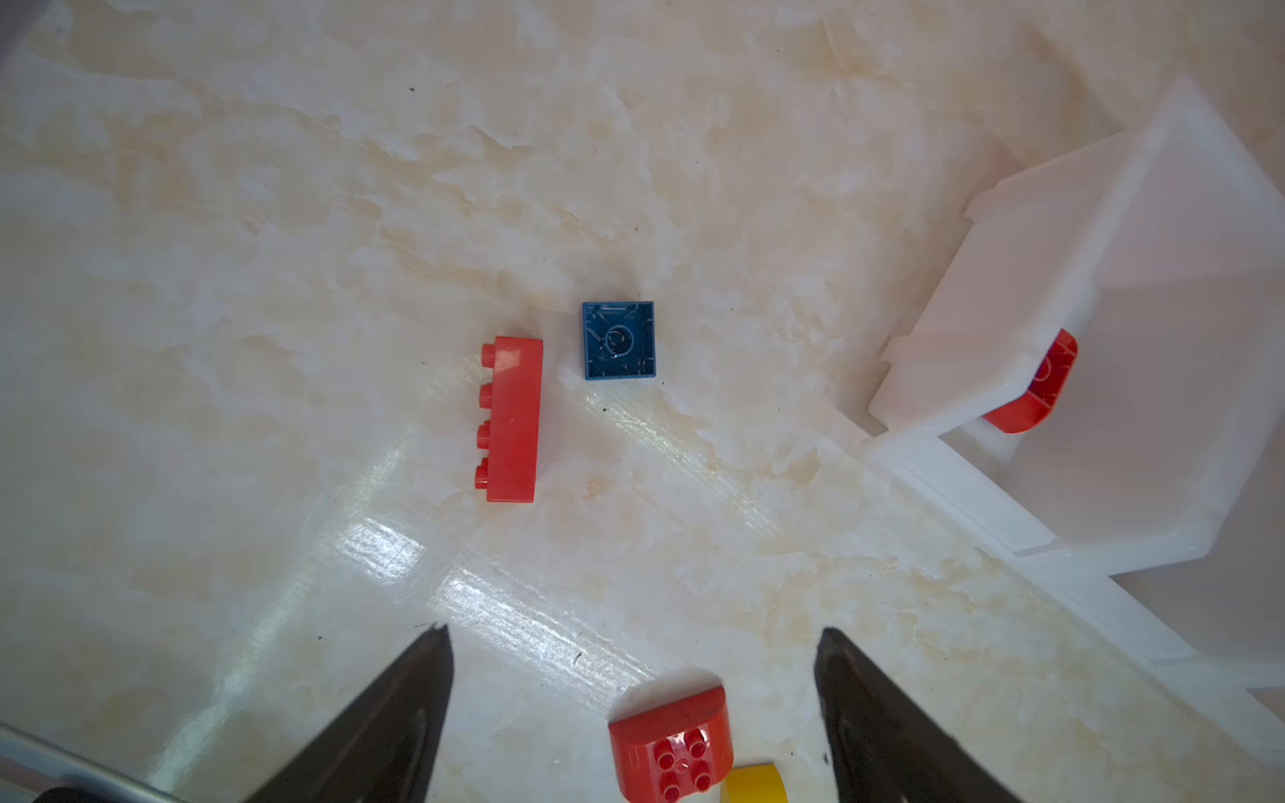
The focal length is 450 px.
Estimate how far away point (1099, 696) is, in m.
0.296
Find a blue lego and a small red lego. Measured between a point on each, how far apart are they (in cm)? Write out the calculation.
Blue lego: pixel (618, 324), depth ≈ 20.1 cm
Small red lego: pixel (515, 355), depth ≈ 18.4 cm
Gap across the image ≈ 4.4 cm
Depth gap = 20.1 − 18.4 = 1.7 cm
Distance = √(gap across the image² + depth gap²) = √(4.4² + 1.7²) = 4.7 cm
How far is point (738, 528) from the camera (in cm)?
24.1
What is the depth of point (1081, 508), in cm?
22.6
